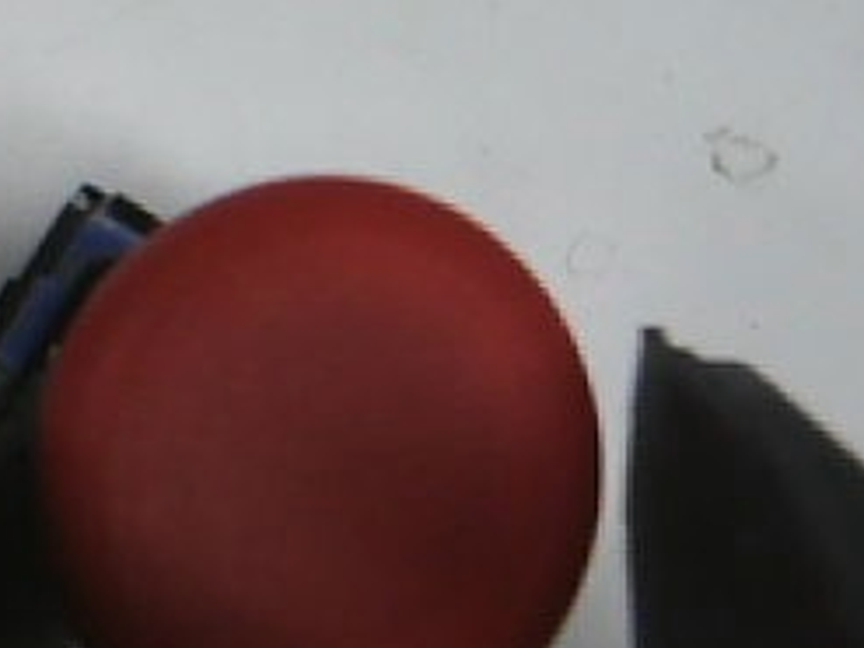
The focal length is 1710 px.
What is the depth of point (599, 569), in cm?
19.6
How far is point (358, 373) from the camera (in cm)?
11.3
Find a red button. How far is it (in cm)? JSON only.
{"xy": [323, 425], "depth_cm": 11.2}
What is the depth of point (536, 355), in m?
0.117
